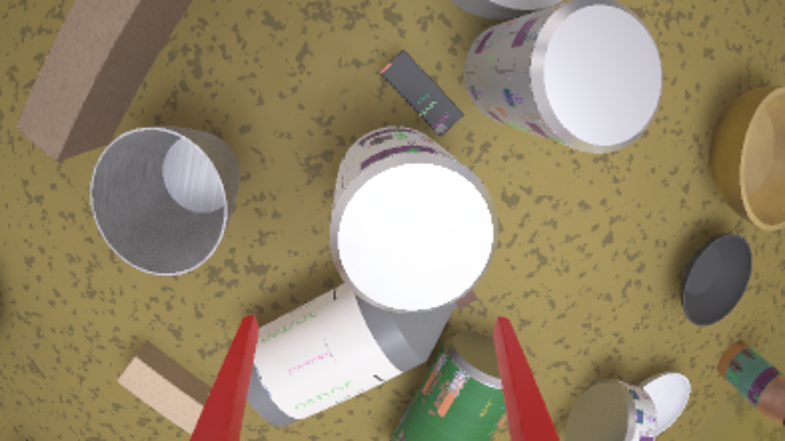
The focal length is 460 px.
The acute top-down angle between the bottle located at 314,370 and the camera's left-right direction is 30 deg.
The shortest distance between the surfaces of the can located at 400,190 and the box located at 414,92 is 5mm.
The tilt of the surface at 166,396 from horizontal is 1 deg.
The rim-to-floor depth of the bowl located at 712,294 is 25mm.
